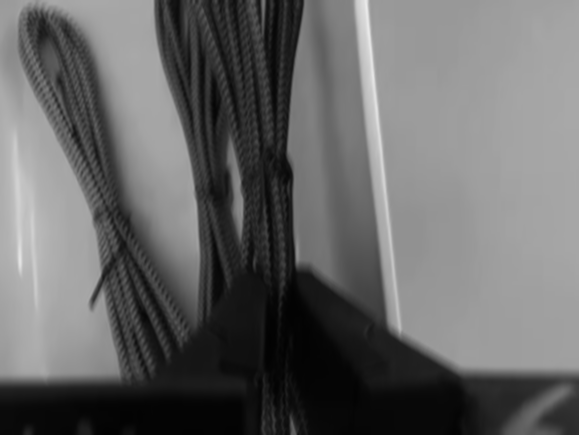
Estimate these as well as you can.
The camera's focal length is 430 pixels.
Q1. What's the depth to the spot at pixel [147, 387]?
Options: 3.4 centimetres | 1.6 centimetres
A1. 3.4 centimetres

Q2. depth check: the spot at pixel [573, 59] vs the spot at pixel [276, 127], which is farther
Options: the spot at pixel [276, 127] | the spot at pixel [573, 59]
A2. the spot at pixel [573, 59]

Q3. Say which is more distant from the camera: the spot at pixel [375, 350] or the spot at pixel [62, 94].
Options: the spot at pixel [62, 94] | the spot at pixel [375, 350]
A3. the spot at pixel [62, 94]

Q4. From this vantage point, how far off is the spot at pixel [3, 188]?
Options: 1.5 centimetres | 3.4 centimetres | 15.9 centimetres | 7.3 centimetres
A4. 15.9 centimetres

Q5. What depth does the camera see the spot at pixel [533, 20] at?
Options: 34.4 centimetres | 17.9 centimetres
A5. 17.9 centimetres

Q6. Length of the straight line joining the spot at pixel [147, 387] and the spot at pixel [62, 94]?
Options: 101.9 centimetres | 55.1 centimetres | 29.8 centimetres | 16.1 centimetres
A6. 16.1 centimetres

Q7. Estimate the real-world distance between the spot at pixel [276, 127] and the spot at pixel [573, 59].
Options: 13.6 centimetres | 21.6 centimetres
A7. 13.6 centimetres

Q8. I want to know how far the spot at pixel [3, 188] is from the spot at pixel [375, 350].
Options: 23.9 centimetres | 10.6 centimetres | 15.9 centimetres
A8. 15.9 centimetres

